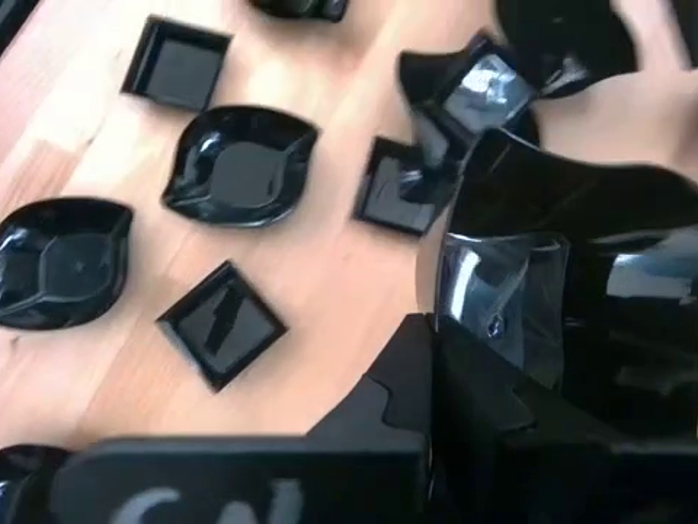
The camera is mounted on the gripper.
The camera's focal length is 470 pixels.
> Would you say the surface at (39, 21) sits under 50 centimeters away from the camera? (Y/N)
Y
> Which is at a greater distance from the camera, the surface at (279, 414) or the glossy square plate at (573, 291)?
The surface at (279, 414)
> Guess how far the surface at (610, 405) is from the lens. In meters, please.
0.112 meters
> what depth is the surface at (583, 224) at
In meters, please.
0.120 meters
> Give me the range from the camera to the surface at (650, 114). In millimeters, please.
345 millimeters
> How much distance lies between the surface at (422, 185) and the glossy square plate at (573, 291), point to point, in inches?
8.5 inches
